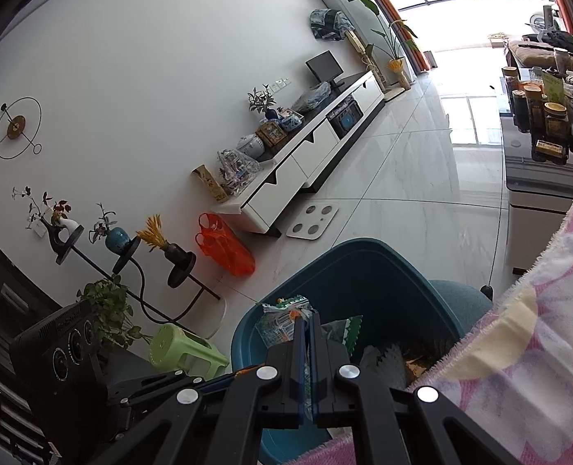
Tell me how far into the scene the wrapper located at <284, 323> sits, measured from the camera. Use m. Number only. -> 0.14
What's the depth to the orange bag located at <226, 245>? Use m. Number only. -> 1.42
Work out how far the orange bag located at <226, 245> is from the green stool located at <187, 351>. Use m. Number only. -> 0.64
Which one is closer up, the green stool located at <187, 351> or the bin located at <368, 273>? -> bin
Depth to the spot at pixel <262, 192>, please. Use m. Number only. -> 1.48
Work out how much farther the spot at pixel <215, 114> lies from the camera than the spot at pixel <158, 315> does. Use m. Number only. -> 0.21
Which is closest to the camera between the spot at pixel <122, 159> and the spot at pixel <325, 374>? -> spot at pixel <325, 374>
